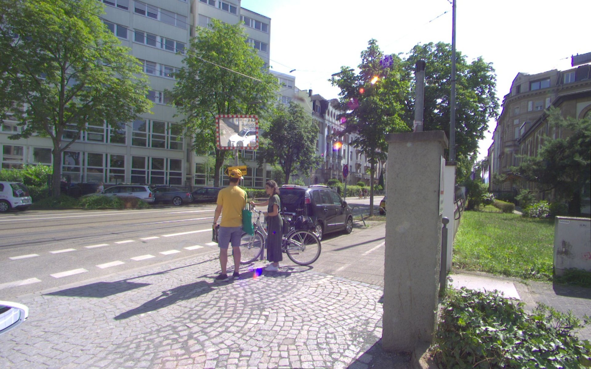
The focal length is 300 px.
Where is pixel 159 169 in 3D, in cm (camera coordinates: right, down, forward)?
(-1444, -206, 3205)

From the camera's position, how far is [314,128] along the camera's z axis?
43143 millimetres

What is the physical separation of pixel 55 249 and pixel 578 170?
817 inches

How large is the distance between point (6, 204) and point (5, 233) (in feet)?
27.2

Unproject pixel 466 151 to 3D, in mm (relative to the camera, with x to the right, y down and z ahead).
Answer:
(14078, -3046, 24925)

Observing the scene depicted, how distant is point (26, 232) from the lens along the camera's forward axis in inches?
345

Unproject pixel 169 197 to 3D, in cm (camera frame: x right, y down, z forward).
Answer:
(-957, 51, 2287)

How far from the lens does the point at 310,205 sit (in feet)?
28.1

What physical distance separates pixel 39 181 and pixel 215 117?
21.9 meters

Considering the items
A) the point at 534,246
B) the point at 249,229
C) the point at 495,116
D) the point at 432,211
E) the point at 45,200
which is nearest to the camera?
the point at 432,211

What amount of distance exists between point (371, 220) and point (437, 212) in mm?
13216

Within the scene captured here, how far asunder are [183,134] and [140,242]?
27.6 meters

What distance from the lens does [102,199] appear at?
17971 millimetres

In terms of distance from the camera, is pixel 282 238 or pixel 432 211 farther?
pixel 282 238

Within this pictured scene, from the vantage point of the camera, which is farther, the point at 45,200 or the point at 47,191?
the point at 47,191

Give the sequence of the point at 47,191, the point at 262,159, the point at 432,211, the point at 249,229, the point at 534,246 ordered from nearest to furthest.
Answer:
the point at 432,211
the point at 249,229
the point at 534,246
the point at 47,191
the point at 262,159

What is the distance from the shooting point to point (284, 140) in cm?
3699

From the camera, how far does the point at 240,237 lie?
5135 mm

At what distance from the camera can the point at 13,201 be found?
47.9 feet

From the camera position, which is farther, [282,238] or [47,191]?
[47,191]

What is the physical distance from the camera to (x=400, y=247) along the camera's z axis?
8.10 m

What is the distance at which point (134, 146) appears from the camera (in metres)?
30.6

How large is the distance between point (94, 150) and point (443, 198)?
33.4m
